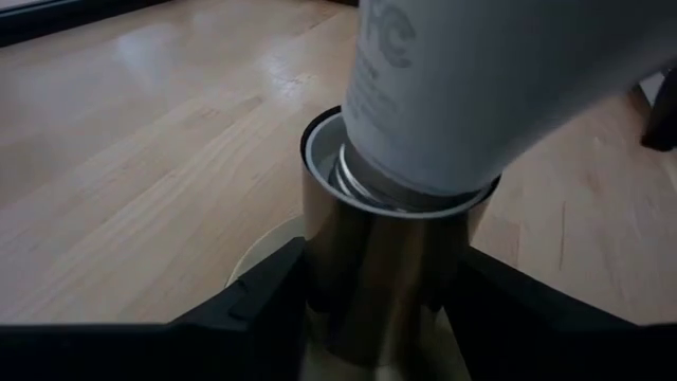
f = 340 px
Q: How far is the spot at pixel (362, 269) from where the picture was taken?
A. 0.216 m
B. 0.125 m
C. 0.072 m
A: C. 0.072 m
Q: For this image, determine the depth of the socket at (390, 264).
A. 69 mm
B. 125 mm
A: A. 69 mm
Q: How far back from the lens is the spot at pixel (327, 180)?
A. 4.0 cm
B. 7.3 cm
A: B. 7.3 cm
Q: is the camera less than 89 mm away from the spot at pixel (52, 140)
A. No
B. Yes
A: A. No
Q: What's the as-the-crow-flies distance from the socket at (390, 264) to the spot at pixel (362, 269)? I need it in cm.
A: 0.7 cm
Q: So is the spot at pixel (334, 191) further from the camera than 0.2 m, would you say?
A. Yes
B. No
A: B. No
